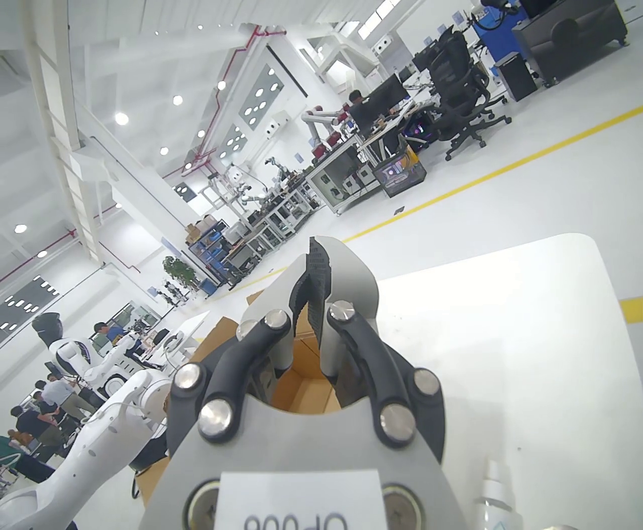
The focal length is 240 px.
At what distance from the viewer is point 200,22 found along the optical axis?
4.269m

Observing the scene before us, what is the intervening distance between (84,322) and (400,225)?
7964mm

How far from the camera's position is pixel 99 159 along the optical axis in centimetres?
538.4

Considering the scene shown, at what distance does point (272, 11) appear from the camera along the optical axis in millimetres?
4844

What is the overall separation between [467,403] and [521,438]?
7.9 cm

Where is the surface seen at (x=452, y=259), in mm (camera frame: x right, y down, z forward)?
(918, 6, 1518)

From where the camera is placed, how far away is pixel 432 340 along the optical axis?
46.5 cm

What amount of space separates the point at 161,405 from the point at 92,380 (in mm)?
1708

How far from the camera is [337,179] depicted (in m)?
4.033

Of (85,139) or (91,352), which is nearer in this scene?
(91,352)

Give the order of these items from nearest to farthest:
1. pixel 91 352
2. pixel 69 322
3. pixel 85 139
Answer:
pixel 91 352, pixel 85 139, pixel 69 322

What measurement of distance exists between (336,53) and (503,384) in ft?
25.634

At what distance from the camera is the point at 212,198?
7.331 m

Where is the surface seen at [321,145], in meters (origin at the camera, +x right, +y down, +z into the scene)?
(0.177, -1.789, 3.766)

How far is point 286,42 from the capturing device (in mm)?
5771

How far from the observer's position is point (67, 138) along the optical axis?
4762 mm

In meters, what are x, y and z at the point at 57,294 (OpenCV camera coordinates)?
(-6.718, 0.949, 6.149)

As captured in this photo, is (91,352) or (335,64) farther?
(335,64)

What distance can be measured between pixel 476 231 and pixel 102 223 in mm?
8627

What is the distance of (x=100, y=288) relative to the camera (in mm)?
6516

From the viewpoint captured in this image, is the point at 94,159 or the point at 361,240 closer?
the point at 361,240

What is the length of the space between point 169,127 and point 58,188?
11.130 feet

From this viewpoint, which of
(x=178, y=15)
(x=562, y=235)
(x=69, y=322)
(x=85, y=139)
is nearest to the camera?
(x=562, y=235)
